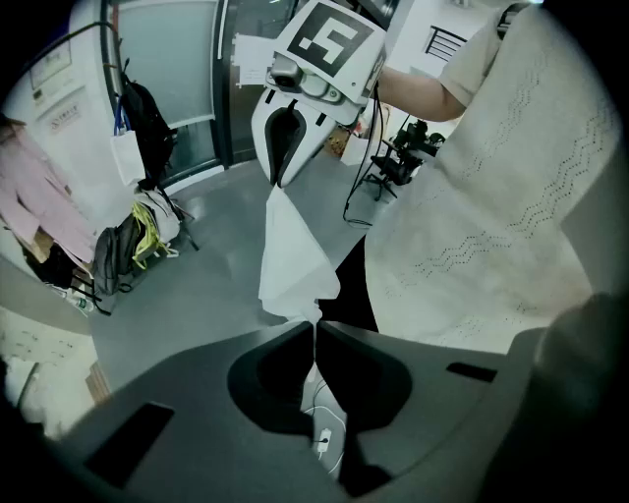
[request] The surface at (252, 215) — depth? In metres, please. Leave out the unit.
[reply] 1.43
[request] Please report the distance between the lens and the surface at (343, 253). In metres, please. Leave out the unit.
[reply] 1.57
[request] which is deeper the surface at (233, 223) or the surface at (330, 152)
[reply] surface at (330, 152)
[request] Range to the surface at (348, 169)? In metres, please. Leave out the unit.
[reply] 2.59
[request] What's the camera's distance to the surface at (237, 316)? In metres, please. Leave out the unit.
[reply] 0.97
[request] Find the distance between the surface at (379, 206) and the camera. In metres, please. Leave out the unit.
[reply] 2.20
